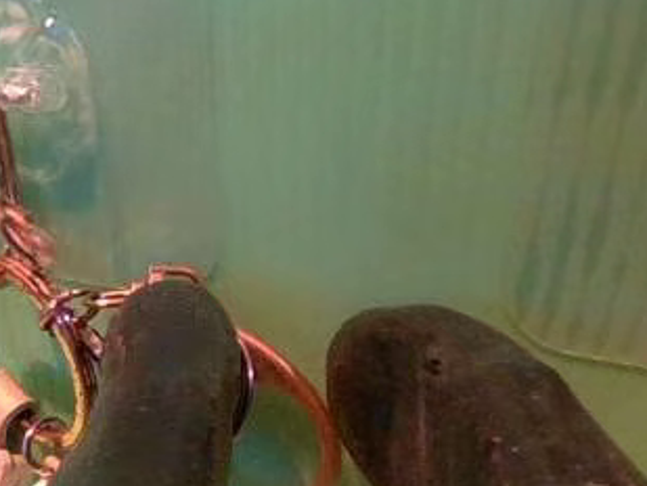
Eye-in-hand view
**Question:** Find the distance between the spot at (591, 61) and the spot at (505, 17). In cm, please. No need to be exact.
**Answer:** ~1 centimetre

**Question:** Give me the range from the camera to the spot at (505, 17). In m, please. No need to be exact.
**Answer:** ~0.09 metres

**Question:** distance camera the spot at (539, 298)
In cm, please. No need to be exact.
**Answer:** ~10 centimetres

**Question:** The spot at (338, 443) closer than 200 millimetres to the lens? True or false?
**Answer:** true

